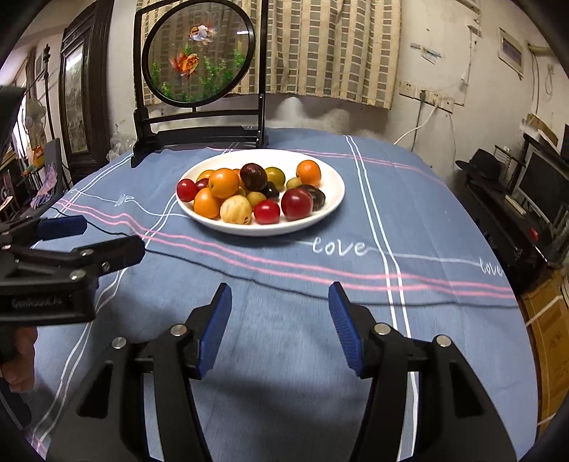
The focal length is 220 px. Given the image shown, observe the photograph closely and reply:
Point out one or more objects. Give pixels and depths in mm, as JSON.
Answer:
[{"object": "blue tablecloth", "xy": [409, 220], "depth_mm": 290}, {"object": "white plate", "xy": [334, 188], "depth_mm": 323}, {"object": "pale yellow fruit", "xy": [235, 210], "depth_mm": 252}, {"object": "black framed round goldfish screen", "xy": [199, 53], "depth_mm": 354}]

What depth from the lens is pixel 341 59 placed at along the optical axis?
74.9cm

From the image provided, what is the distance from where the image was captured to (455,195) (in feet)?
3.48

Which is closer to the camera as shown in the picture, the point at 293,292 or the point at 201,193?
the point at 293,292

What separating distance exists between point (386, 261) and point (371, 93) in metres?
0.91

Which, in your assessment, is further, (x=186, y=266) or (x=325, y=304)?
(x=186, y=266)

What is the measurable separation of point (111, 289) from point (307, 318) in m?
0.22

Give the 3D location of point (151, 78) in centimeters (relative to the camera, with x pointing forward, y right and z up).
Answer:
(38.5, -33.8, 39.9)

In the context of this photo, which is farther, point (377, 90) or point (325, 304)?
point (377, 90)

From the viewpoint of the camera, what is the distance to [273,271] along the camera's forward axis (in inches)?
9.04

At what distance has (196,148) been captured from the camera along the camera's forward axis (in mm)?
528

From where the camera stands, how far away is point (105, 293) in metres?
0.18

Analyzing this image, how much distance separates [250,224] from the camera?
28.0 centimetres

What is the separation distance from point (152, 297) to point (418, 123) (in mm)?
1276

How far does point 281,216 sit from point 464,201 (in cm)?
142.2

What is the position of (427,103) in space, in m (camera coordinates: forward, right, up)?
(0.806, 0.765, 0.673)

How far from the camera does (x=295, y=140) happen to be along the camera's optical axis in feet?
1.76

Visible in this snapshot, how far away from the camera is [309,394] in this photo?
0.438ft
